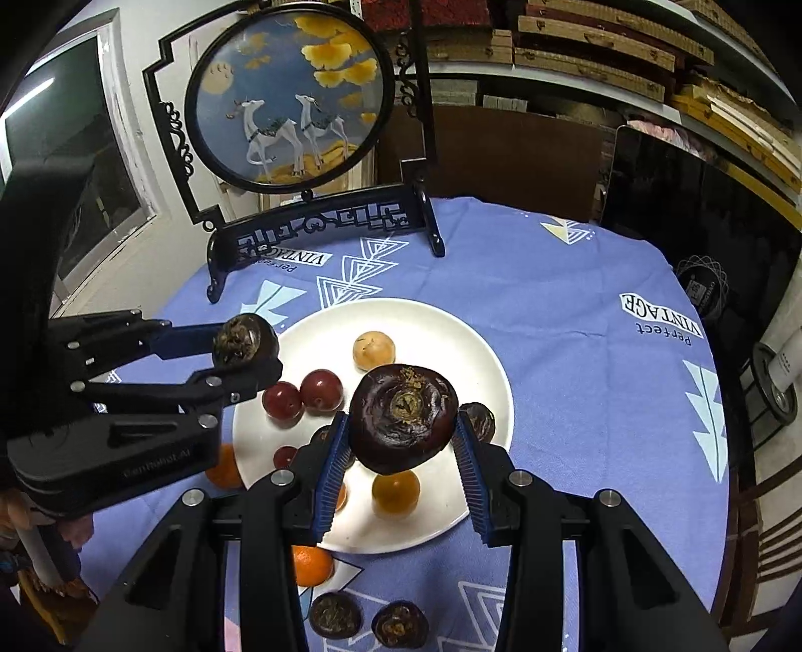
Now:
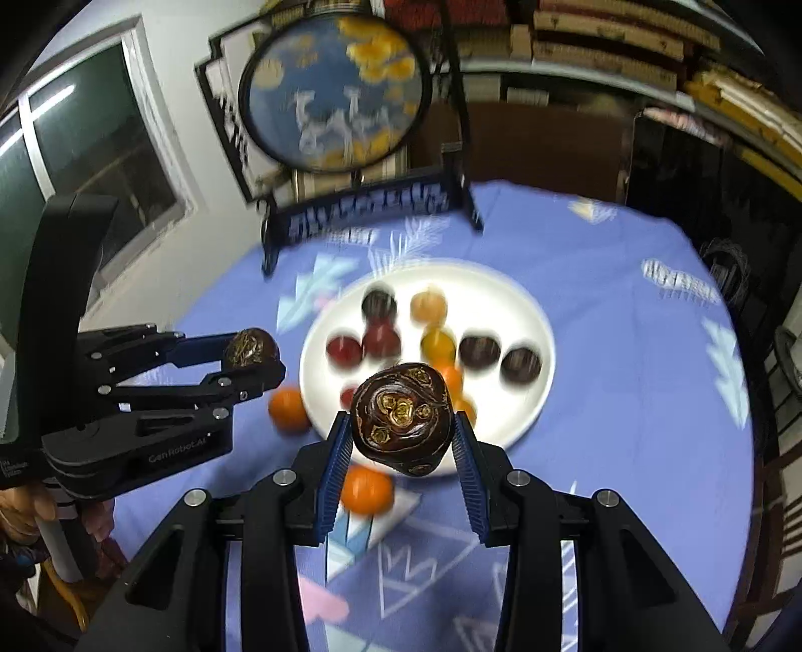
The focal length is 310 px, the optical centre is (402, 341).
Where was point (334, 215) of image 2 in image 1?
[283, 234]
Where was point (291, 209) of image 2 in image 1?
[239, 227]
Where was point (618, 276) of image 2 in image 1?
[593, 309]
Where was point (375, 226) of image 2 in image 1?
[327, 248]
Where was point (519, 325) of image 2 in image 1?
[474, 372]
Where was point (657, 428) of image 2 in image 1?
[628, 489]
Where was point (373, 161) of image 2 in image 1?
[325, 174]
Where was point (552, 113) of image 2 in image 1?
[529, 122]
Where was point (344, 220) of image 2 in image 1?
[295, 239]
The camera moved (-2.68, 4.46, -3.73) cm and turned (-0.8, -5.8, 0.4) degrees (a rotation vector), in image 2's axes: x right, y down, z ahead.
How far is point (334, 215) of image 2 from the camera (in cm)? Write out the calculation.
Same point in image 1: (283, 234)
Lens distortion: too large to triangulate
Estimated depth: about 51.6 cm
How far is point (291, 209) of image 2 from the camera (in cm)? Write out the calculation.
Same point in image 1: (239, 227)
Lens distortion: too large to triangulate
Estimated depth: about 49.4 cm
